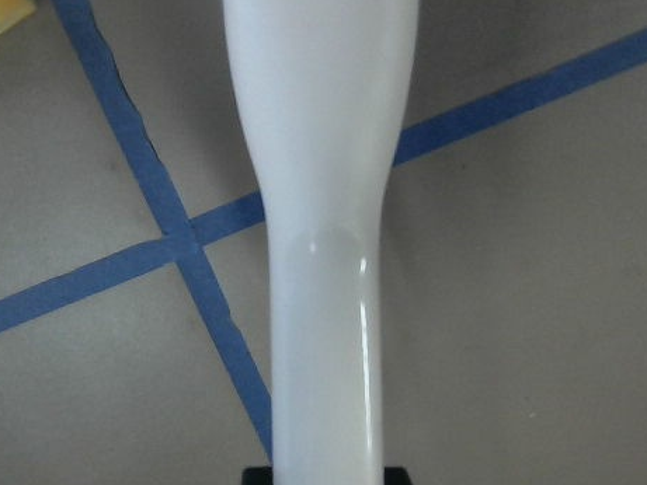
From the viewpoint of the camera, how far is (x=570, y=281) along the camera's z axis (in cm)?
23.1

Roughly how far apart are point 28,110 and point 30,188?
0.024 meters

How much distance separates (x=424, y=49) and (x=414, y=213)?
51 mm

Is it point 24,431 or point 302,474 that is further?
point 24,431

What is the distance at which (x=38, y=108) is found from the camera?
0.190m

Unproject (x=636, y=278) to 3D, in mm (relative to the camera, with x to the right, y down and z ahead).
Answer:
(108, 13, 234)

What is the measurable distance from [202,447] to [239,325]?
0.049 meters

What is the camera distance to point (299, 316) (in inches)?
5.37

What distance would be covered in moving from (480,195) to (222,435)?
12.1cm

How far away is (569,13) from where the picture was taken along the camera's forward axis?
0.677ft

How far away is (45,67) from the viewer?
187 mm

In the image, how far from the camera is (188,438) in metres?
0.226

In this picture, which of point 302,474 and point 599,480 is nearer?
point 302,474

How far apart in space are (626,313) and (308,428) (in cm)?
15.2

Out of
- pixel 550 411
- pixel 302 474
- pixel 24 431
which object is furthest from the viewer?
pixel 550 411

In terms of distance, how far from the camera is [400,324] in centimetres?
22.6

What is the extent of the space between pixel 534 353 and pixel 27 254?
0.578 ft

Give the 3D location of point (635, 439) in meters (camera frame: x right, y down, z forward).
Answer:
(0.118, 0.075, 0.253)

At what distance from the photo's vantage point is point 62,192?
0.197 meters

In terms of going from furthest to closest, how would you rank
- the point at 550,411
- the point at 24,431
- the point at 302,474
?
the point at 550,411 > the point at 24,431 > the point at 302,474

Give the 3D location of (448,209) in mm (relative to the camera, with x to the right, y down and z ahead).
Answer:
(41, -11, 217)

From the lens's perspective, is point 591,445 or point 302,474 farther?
point 591,445

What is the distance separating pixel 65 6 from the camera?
0.604ft
